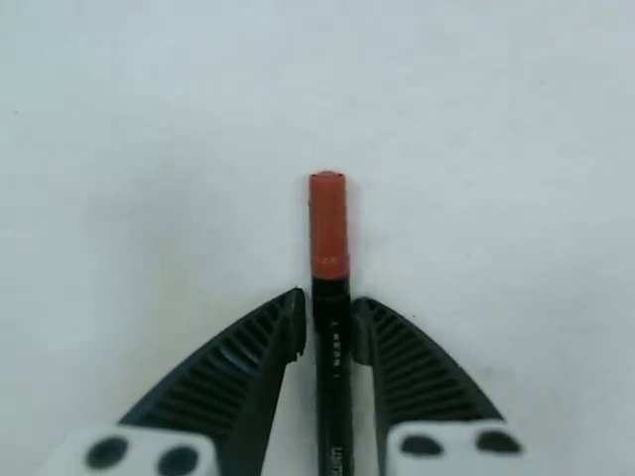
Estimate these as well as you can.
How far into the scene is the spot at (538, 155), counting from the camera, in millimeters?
It's about 134 mm away.
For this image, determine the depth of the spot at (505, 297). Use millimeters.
I'd estimate 144 mm.
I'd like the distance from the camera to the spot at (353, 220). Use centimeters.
Around 14.5 cm.
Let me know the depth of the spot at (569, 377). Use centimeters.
I'd say 14.8 cm.
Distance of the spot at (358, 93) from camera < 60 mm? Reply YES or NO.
NO
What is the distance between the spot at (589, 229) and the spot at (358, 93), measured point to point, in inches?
The distance is about 3.2 in.
